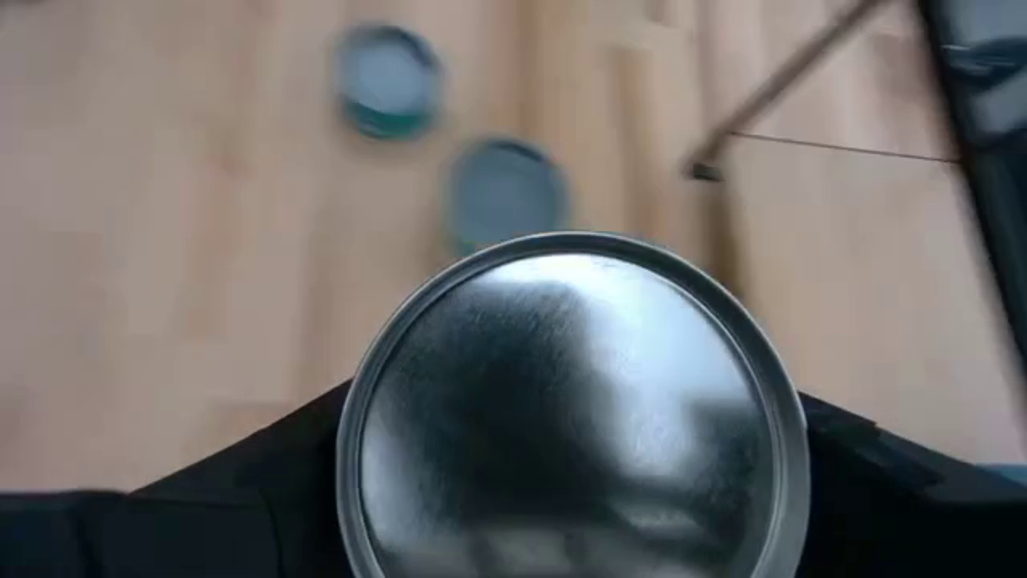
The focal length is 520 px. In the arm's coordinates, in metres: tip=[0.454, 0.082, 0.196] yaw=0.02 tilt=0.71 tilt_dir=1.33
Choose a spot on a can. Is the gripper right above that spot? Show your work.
Can: pixel (572, 440)
Going straight down, the gripper lands at: (560, 381)
Error right in the picture ≈ -0.010 m, ignoring height (the point only appears right of the landing spot because of the viewpoint)
Error up in the picture ≈ -0.013 m
Picture right, in the arm's axes = (cos(yaw), sin(yaw)) = (cos(0.02), sin(0.02)) = (1.000, 0.020)
Picture up, in the arm's axes = (-sin(yaw), cos(yaw)) = (-0.020, 1.000)
Move = error right × picture right + error up × picture up = -0.010 × (1.000, 0.020) + (-0.013) × (-0.020, 1.000) = (-0.010, -0.013) m
Goal = tip + move = (0.454, 0.082) + (-0.010, -0.013) = (0.444, 0.069) m
Distance to move = √((-0.010)² + (-0.013)²) = 0.016 m
Lined up (within 0.02 m)? 0.016 < 0.02, so yes
